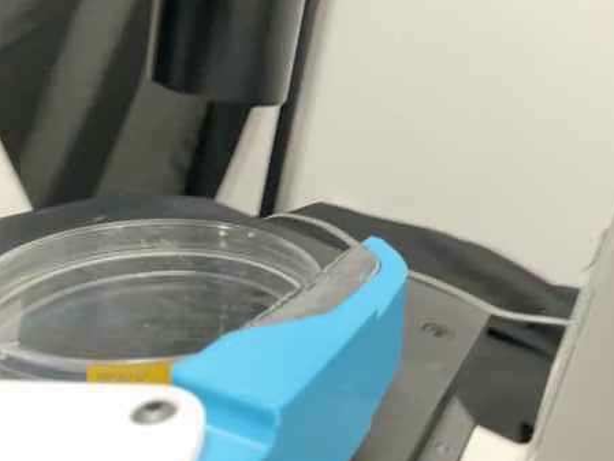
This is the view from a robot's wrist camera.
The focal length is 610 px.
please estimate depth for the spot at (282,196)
~38.3in
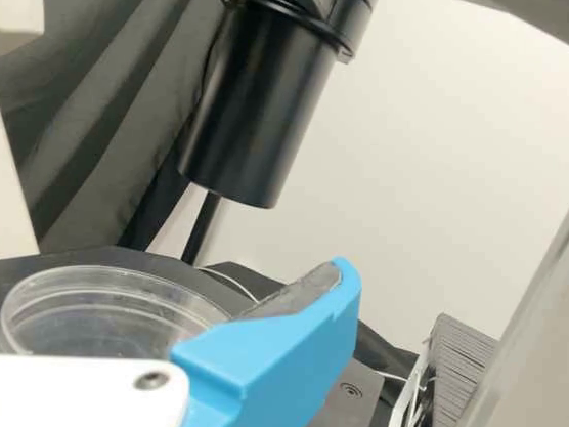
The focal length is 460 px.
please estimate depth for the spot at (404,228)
~33.0in
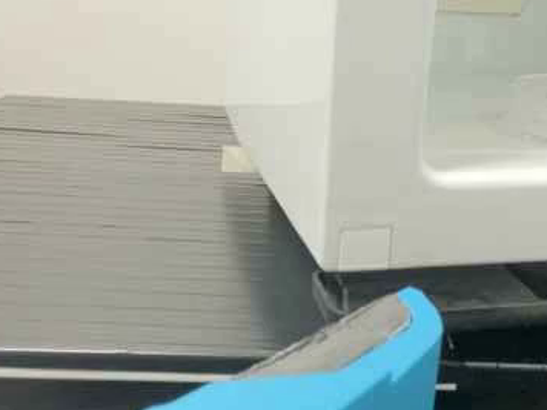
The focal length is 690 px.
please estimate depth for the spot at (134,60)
~37.0in
